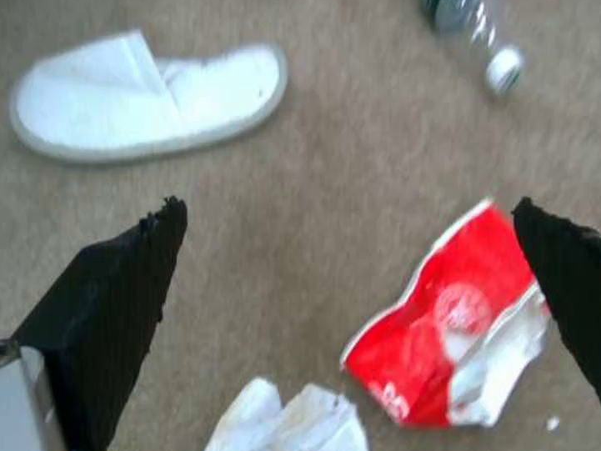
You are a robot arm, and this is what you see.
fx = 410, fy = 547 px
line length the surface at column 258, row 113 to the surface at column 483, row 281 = 0.226 m
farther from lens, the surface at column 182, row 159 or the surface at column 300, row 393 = the surface at column 182, row 159
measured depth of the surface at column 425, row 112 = 0.387 m
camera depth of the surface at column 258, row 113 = 0.385 m
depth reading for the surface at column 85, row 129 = 0.375 m
